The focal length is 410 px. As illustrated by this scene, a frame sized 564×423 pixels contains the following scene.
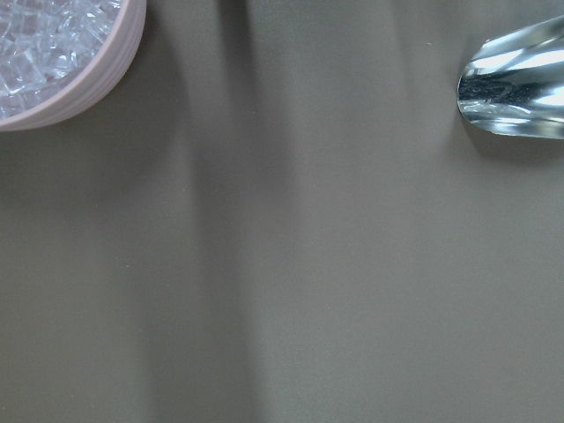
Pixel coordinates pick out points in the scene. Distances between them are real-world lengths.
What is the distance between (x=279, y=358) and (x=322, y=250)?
0.092 metres

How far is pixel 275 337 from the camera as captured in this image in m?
0.323

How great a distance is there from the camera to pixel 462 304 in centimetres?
31.9

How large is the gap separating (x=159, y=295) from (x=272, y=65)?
0.205m

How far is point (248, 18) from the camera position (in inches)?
12.84

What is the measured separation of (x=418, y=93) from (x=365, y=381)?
0.756 feet

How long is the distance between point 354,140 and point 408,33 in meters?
0.095

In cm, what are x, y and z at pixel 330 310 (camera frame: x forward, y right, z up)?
(32.2, 3.7, -7.9)

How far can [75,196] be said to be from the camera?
0.328 metres

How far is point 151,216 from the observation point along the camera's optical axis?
32.7 cm

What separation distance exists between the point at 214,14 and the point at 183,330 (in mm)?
255

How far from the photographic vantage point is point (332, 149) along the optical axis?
0.323m

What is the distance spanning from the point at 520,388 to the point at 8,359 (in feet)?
1.340

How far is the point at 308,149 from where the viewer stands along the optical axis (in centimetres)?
32.4

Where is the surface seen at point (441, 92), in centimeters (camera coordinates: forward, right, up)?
(32.2, 12.5, 9.3)

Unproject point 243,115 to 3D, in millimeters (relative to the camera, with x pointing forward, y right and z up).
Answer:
(325, -31, 75)

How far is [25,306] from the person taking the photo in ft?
1.077

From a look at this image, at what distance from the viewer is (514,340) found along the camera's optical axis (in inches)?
12.51
